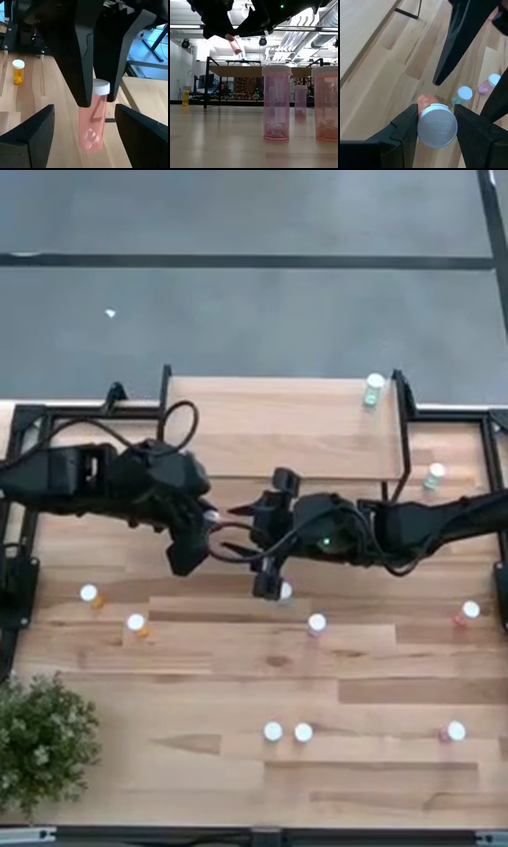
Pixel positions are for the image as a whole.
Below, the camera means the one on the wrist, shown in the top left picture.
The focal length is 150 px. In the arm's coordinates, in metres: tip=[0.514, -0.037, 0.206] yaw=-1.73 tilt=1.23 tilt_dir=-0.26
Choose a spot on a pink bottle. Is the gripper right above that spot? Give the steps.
Pink bottle: pixel (93, 122)
Going straight down, the gripper lands at: (87, 109)
Gap right in the image ≈ 0.011 m
Gap up in the image ≈ 0.003 m
Image right, in the arm's axes = (cos(yaw), sin(yaw)) = (cos(-1.73), sin(-1.73)) = (-0.159, -0.987)
Image up, in the arm's axes = (-sin(yaw), cos(yaw)) = (0.987, -0.159)
Move = gap right · image right + gap up · image up = 0.011 · (-0.159, -0.987) + 0.003 · (0.987, -0.159) = (0.001, -0.011) m
New position = tip + move = (0.514, -0.037) + (0.001, -0.011) = (0.515, -0.048) m
Length of the move = √(0.001² + (-0.011)²) = 0.011 m
Lined up (within 0.02 m)? 0.011 < 0.02, so yes
